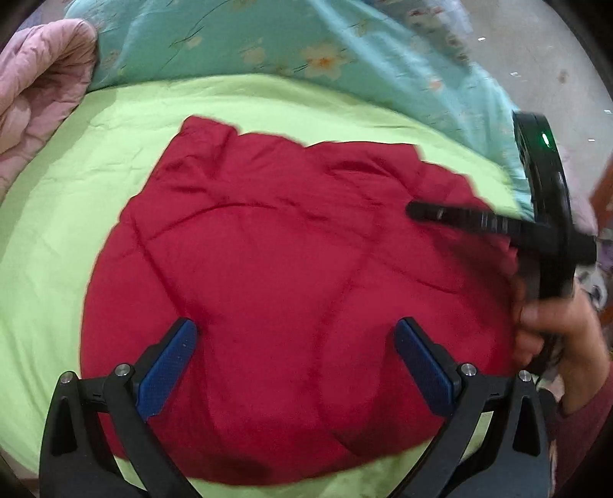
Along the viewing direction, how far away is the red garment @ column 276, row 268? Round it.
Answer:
Approx. 0.13 m.
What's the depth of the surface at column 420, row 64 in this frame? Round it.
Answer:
Approx. 0.40 m.
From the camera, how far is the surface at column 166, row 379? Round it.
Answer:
Approx. 0.07 m.
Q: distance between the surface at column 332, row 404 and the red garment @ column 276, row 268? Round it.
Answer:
Approx. 0.08 m.
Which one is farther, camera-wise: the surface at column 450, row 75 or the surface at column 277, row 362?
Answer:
The surface at column 450, row 75.
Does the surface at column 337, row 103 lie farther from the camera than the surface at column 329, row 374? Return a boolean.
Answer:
True
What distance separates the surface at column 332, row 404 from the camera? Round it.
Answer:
Approx. 0.09 m.
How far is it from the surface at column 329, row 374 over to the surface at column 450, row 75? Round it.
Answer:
Approx. 0.77 m.
